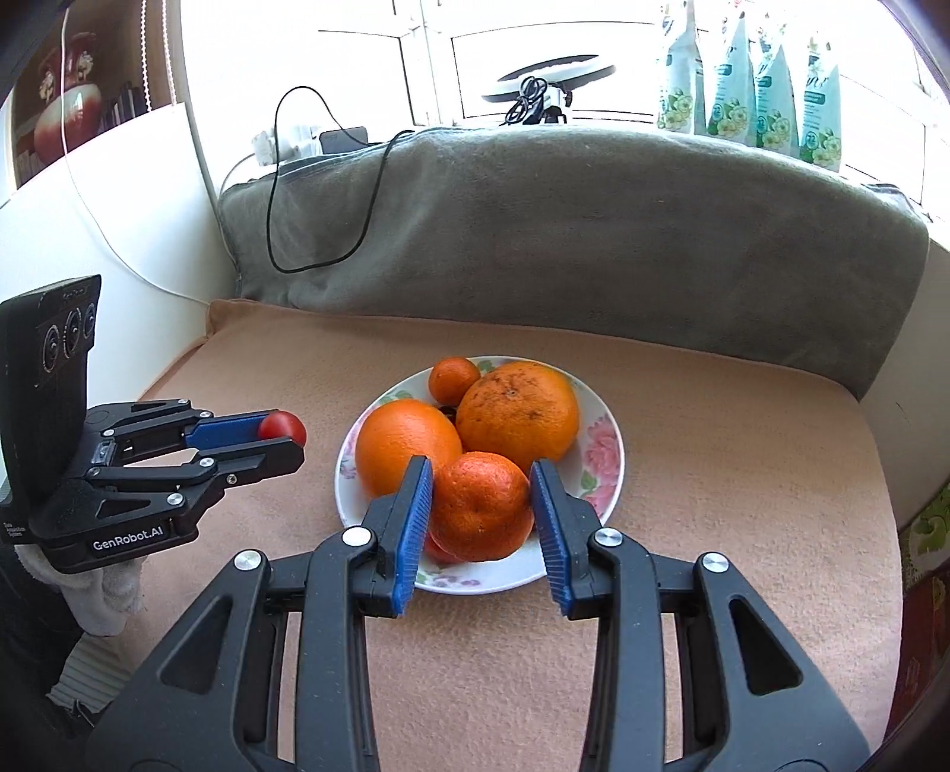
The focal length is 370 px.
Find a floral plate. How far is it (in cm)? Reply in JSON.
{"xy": [592, 467], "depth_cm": 20.5}
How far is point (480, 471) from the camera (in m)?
0.120
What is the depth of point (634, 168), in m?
0.205
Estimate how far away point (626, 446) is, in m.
0.231
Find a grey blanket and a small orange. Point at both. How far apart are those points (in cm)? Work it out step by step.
Grey blanket: pixel (690, 242), depth ≈ 22.1 cm
Small orange: pixel (401, 430), depth ≈ 18.9 cm
Offset in the image plane ≈ 23.2 cm
Depth offset = 22.1 - 18.9 = 3.2 cm
Straight-line distance = √(offset in the image plane² + depth offset²) = √(23.2² + 3.2²) = 23.4 cm
